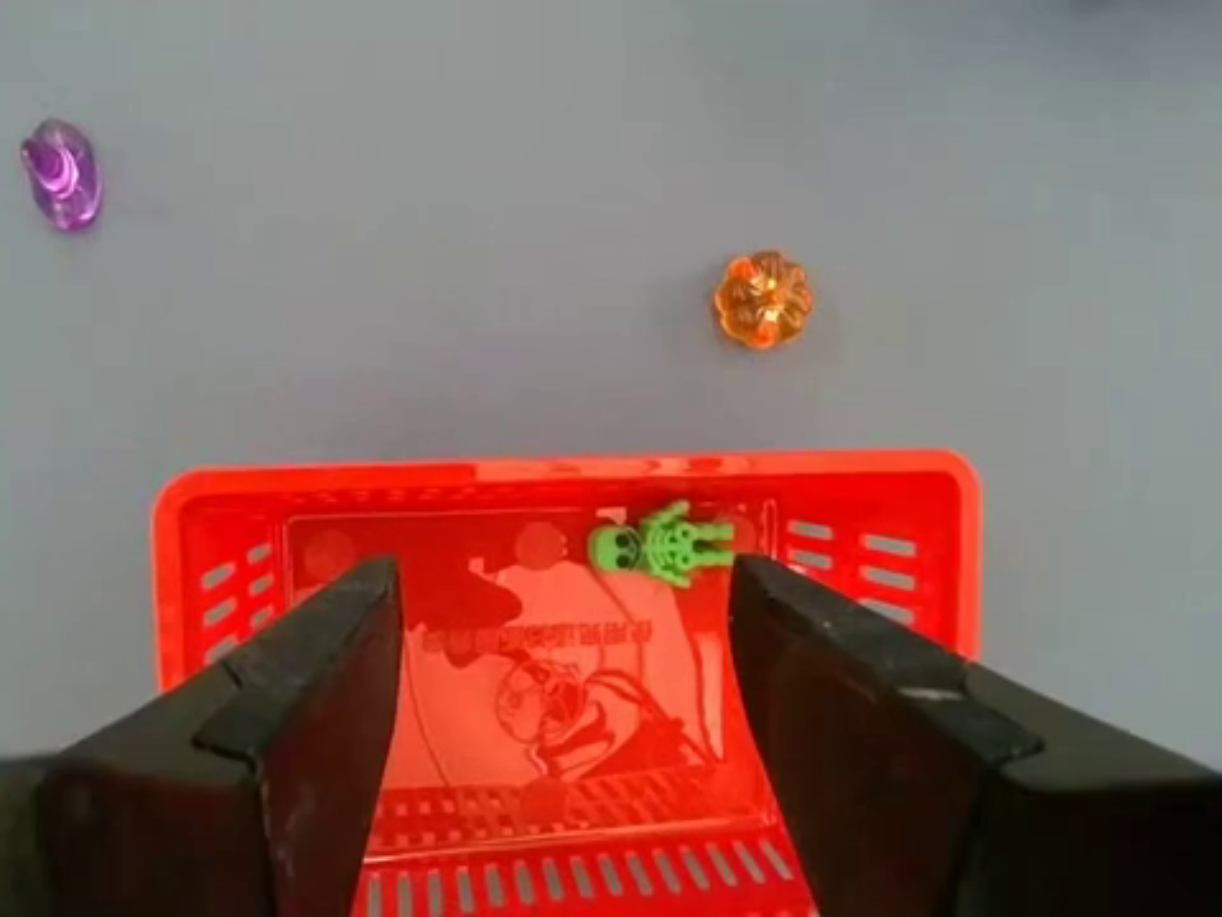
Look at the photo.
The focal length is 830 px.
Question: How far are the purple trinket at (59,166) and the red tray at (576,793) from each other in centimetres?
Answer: 19.1 centimeters.

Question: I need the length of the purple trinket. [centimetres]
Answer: 2.4 centimeters.

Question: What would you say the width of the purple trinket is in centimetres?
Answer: 1.4 centimeters.

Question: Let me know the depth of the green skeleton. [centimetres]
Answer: 19.6 centimeters.

